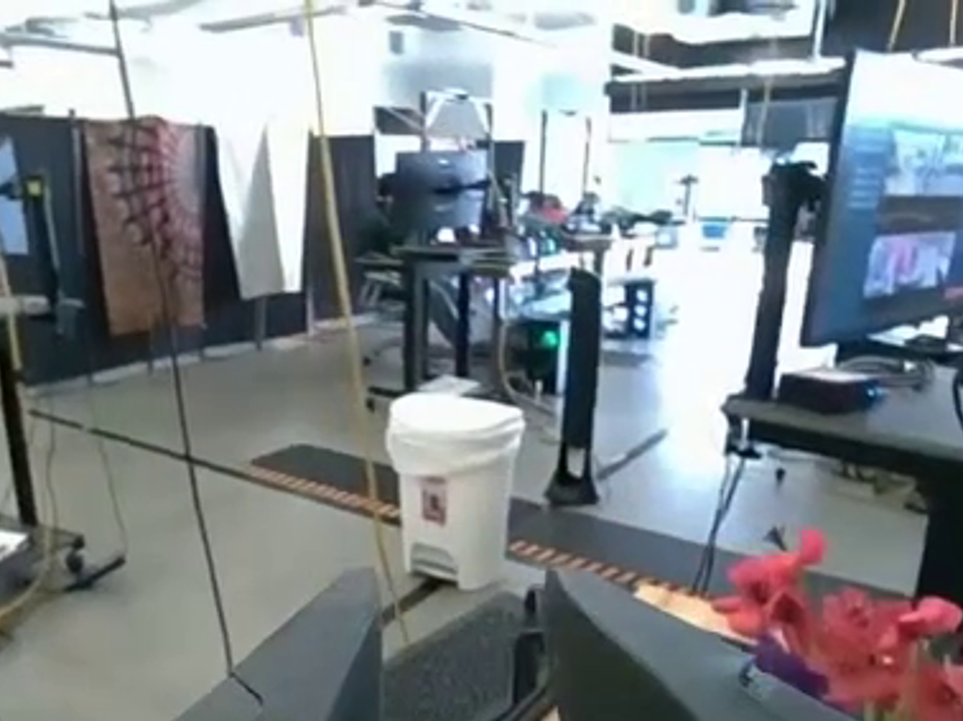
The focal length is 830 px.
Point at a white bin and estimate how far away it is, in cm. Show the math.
Location: (452, 485)
Edge pixels: (433, 577), (459, 396)
Apparent span = √((459 − 433)² + (577 − 396)²) = 183 px
Actual span ≈ 68.1 cm
Depth = focal length × actual span / apparent span = 830 × 68.1 / 183 = 308.9 cm
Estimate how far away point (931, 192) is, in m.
1.34
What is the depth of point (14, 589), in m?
2.98
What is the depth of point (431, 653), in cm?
144.9
